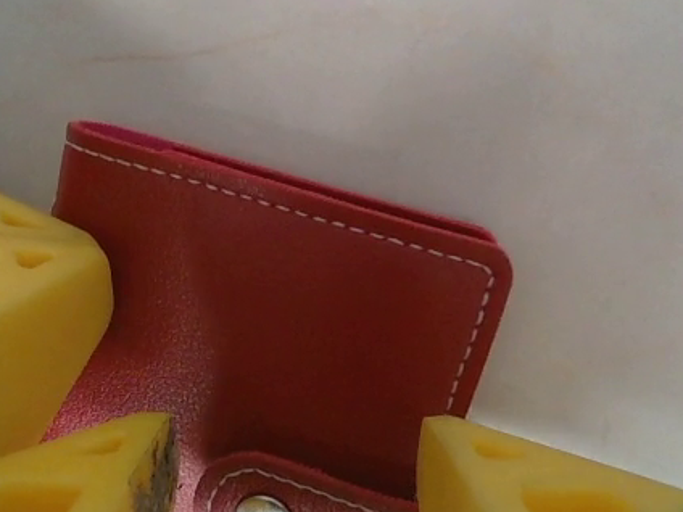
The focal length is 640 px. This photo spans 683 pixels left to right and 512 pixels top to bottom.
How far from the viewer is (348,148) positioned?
0.11 m

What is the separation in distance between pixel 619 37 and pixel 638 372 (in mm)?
54

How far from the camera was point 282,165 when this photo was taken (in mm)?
109

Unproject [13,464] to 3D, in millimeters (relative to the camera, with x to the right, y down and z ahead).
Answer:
(-39, 25, 72)

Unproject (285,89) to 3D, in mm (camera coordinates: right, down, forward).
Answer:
(-10, -28, 106)

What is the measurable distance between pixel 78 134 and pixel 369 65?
0.05 metres

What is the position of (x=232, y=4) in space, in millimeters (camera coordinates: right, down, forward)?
(-18, -43, 104)

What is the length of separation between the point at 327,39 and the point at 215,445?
0.07 meters

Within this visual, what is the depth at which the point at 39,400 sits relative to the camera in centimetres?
8.7

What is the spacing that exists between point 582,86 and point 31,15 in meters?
0.10

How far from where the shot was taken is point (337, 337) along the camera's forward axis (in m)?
0.10

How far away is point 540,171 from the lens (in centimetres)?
10.4

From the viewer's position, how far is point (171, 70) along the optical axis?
10.8 centimetres

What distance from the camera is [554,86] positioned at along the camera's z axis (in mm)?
101

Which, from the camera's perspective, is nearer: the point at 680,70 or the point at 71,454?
the point at 71,454

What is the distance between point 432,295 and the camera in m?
0.10

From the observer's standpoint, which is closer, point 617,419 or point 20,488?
point 20,488

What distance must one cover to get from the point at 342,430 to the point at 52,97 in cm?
7.9

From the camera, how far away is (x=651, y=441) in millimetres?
111

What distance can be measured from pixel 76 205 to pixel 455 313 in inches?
2.53
